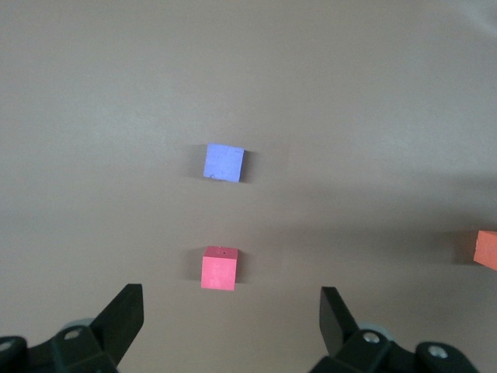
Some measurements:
Trimming the image from the bottom edge upward, which of the pinkish-red cube at pixel (220, 259) or the purple-blue cube at pixel (223, 161) stays visible longer?
[A] the purple-blue cube
[B] the pinkish-red cube
-> A
If your eyes travel up the frame, which of the purple-blue cube at pixel (223, 161) or the pinkish-red cube at pixel (220, 259) is the final one they meet?
[A] the purple-blue cube
[B] the pinkish-red cube
-> A
From the camera's view, is it false that the pinkish-red cube at pixel (220, 259) is to the left of the gripper?
[A] no
[B] yes
-> A
